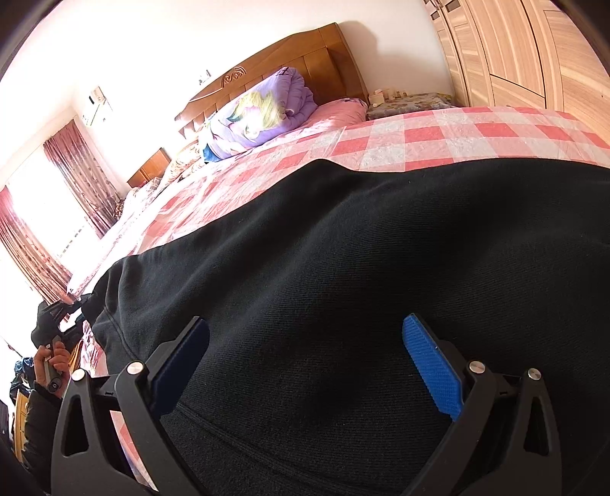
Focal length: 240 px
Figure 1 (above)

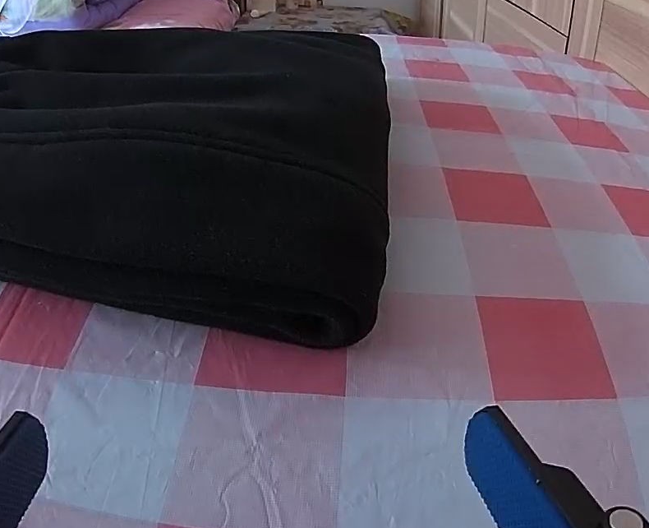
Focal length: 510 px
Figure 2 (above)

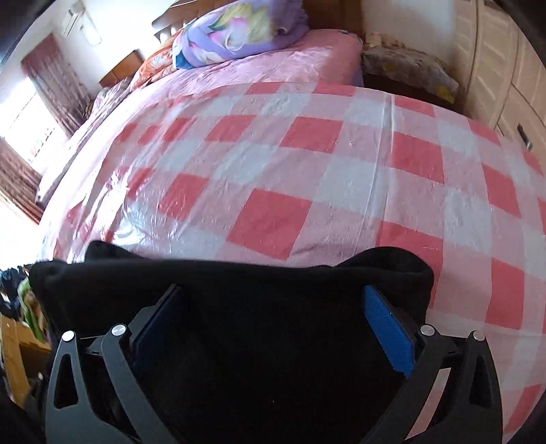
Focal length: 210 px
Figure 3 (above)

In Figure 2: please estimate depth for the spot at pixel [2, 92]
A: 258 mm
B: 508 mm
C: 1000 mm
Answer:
A
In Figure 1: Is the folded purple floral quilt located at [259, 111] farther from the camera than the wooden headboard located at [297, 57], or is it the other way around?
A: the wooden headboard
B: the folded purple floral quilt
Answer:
A
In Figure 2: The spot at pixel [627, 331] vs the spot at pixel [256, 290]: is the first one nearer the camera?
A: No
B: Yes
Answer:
A
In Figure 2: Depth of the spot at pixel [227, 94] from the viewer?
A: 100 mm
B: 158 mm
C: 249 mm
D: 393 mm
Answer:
C
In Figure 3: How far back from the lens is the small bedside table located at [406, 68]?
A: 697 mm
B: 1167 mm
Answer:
A
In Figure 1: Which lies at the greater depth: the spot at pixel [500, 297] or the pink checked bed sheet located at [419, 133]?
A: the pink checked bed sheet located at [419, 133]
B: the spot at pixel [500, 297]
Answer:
A
